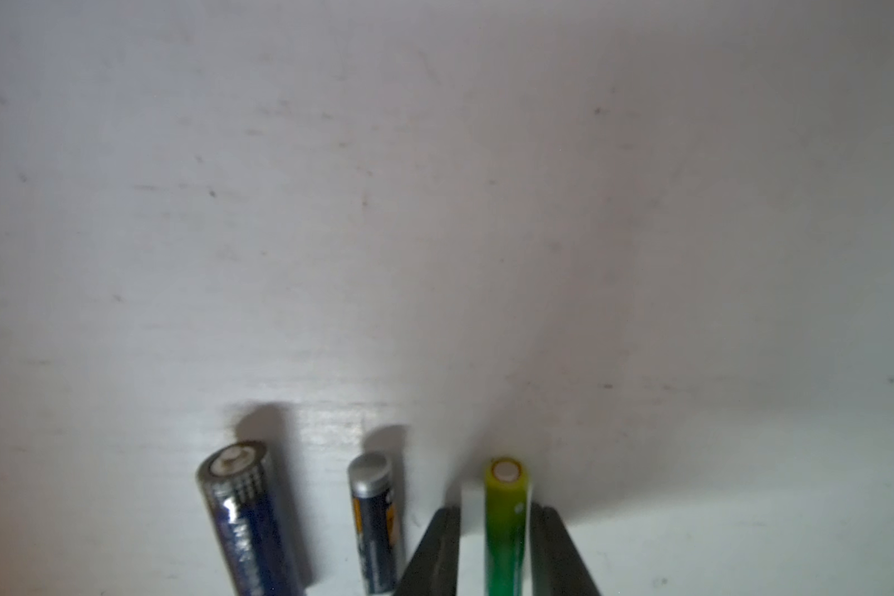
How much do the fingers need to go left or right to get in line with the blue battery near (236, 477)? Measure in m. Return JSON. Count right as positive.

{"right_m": -0.052}

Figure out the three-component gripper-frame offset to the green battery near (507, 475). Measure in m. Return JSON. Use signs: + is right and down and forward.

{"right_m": 0.004, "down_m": -0.020, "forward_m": -0.002}

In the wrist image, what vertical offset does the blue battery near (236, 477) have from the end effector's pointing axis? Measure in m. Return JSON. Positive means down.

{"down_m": -0.027}

